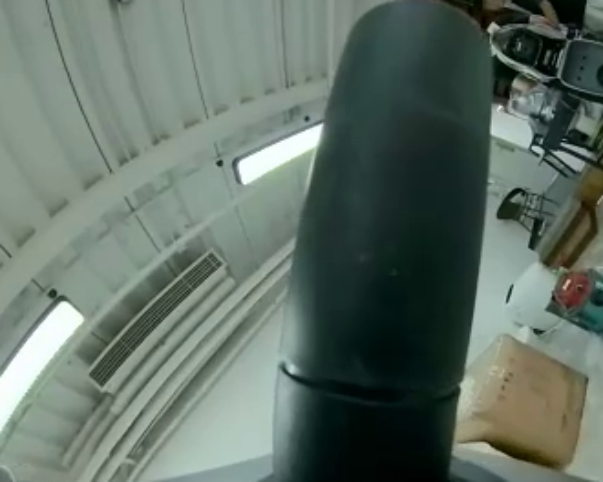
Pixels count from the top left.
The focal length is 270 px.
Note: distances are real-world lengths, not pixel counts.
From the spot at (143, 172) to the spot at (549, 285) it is 3085 mm.
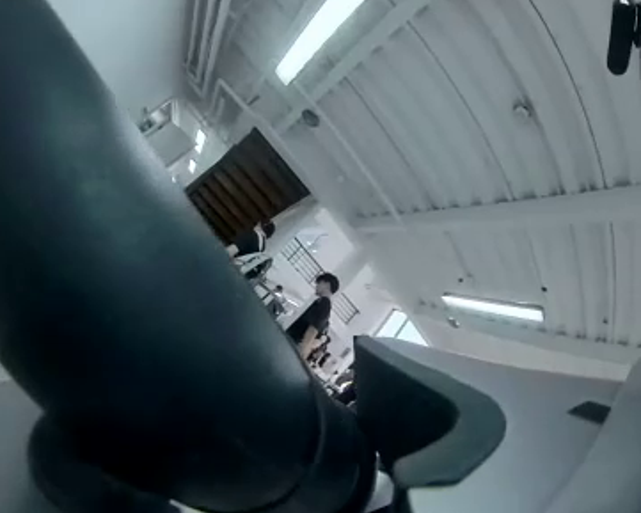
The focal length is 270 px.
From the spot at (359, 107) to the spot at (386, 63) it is 550 mm.
